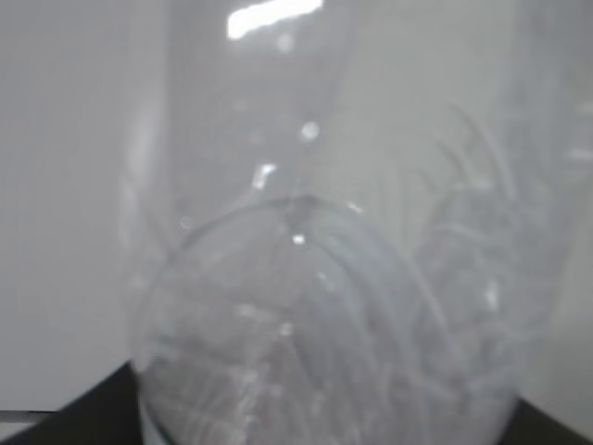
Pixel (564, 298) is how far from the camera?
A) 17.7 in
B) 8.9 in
B
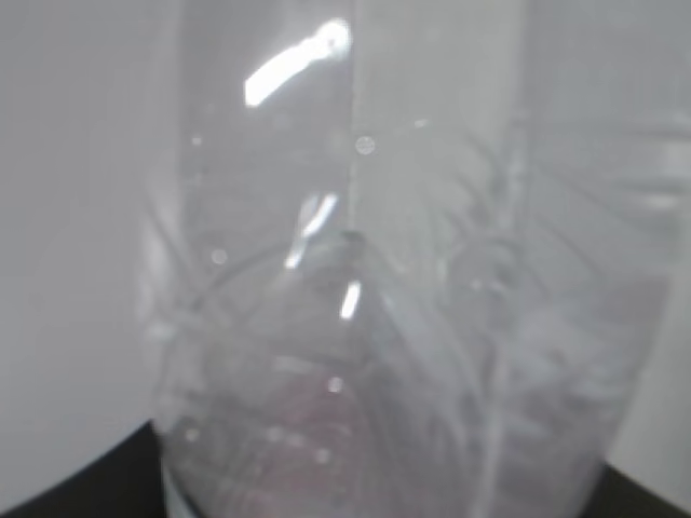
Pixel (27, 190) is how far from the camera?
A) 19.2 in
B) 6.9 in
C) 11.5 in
C
